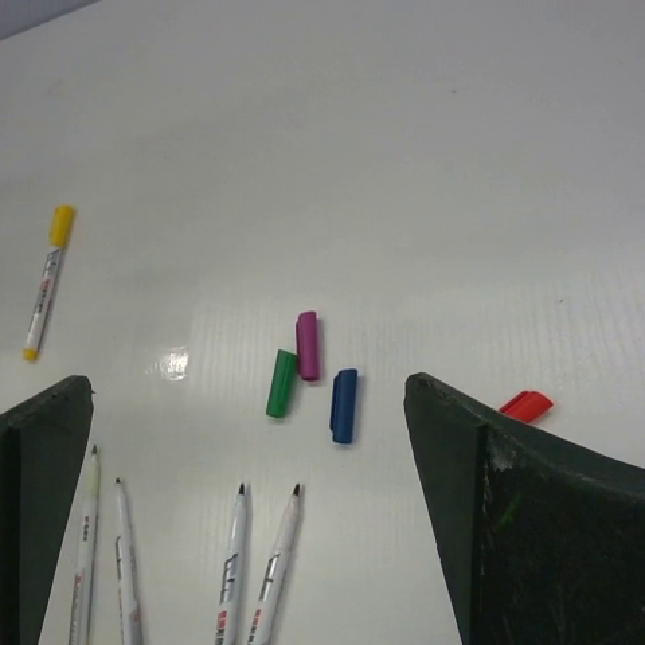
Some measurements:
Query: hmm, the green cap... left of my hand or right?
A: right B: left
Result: A: right
